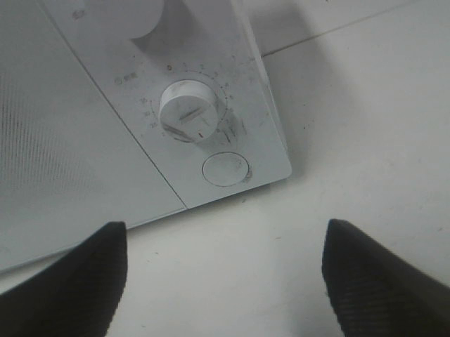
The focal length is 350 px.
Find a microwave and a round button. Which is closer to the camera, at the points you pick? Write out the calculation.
Microwave: at (139, 119), depth: about 23.3 cm
Round button: at (226, 168), depth: about 26.4 cm
Compare the depths: 23.3 < 26.4
Answer: microwave
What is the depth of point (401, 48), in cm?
37.6
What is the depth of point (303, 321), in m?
0.21
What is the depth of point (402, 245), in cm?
22.0
